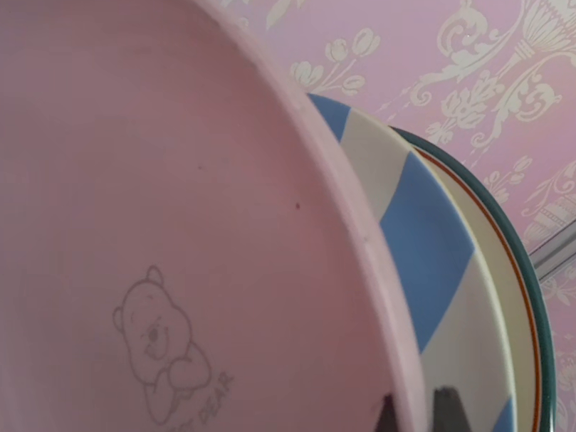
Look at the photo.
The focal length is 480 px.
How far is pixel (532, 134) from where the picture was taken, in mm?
477
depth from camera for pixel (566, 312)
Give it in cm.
63.3
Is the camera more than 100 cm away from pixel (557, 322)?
No.
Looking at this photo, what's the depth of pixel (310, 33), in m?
0.363
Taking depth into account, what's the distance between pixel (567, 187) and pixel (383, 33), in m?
0.359
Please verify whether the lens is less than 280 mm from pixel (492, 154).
No.
